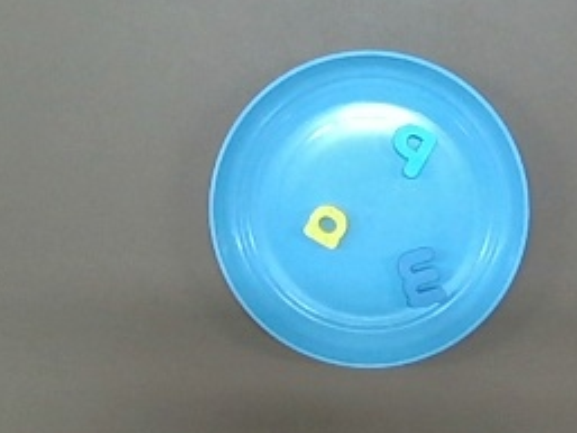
Q1. Check: the blue plate @ (263, 268) nearer than 1000 mm to camera? (Y/N)
A1. Y

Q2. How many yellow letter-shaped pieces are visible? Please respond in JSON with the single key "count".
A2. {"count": 1}

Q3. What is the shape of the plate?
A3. The plate is round.

Q4. Pixel (396, 37) — depth (millimeters)? Leave out the unit.
A4. 551

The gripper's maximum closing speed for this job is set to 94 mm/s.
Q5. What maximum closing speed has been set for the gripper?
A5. The maximum closing speed has been set to 94 mm/s.

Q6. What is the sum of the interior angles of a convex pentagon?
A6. The interior angles of a convex pentagon sum to 540 degrees.

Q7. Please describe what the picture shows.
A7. The picture shows a blue plate holding a few small letter-shaped pieces, resting on a plain greyish-brown surface.

